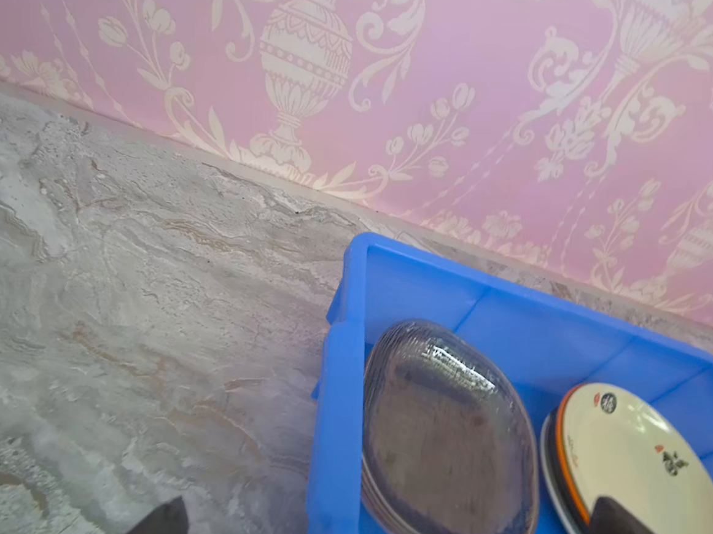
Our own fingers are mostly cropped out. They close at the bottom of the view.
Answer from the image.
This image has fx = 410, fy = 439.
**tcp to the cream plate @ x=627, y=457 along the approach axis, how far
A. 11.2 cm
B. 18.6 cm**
B

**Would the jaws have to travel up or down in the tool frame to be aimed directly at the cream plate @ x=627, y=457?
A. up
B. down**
B

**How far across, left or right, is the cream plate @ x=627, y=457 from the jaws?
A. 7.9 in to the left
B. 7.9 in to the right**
B

